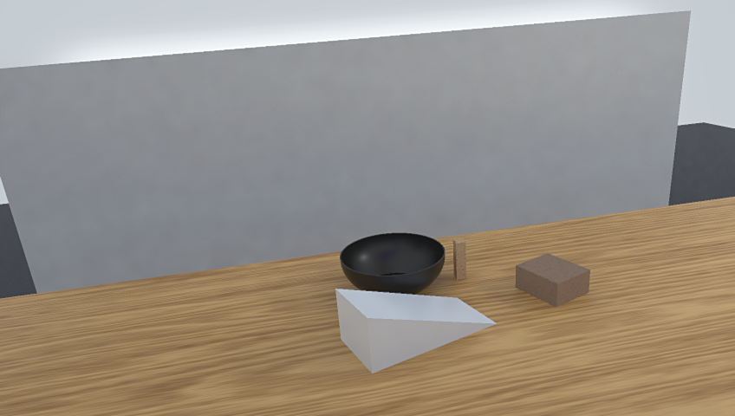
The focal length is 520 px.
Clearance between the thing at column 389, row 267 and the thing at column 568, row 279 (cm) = 9
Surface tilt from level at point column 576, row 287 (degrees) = 90
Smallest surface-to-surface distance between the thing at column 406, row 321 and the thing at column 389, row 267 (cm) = 1
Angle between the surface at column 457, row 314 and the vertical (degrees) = 68
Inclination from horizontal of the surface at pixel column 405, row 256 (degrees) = 50
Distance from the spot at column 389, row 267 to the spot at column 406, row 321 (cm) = 22
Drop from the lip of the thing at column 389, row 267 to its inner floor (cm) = 5
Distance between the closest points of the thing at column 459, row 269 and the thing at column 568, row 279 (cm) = 7
